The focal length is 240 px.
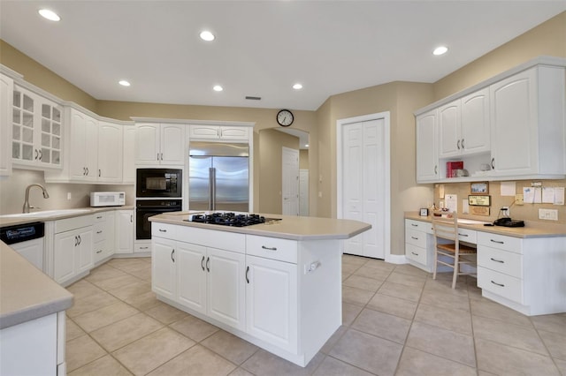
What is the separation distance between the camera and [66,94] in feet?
12.7

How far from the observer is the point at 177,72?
3596 millimetres

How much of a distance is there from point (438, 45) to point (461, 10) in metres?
0.60

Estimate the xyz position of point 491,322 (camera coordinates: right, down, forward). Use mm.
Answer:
(1899, 1230, 2189)

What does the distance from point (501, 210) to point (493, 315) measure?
4.32ft

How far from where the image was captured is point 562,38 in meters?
2.43

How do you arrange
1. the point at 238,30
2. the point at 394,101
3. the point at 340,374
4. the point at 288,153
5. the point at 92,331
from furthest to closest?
the point at 288,153
the point at 394,101
the point at 238,30
the point at 92,331
the point at 340,374

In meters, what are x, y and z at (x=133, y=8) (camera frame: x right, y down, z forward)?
(-1.45, -1.75, 2.33)

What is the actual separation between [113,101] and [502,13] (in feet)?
19.6

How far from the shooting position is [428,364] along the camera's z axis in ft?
5.51

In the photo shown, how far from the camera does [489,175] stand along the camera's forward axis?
2840 mm

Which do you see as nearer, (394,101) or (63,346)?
(63,346)

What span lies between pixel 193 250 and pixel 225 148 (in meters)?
2.57

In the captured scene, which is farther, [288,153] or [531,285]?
[288,153]

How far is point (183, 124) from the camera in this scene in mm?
4395

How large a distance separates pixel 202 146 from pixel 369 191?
3.07 metres

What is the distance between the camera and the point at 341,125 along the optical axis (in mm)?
4414

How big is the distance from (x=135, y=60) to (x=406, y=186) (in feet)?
14.4

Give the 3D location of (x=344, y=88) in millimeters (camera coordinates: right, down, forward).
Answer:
(1076, -1741, 4203)

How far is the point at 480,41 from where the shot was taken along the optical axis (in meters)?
2.90

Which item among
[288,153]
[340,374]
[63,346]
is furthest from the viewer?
[288,153]

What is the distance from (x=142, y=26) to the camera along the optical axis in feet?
8.46

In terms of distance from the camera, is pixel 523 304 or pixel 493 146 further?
pixel 493 146
